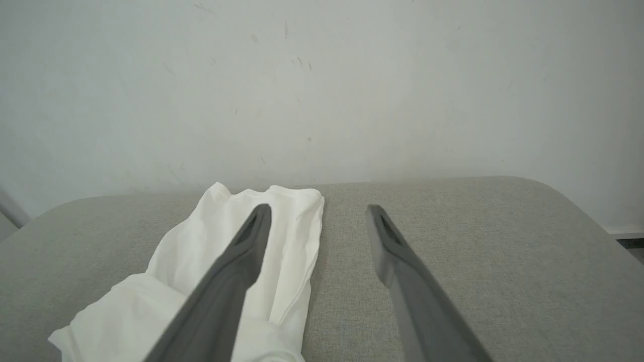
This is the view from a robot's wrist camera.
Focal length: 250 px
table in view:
YES
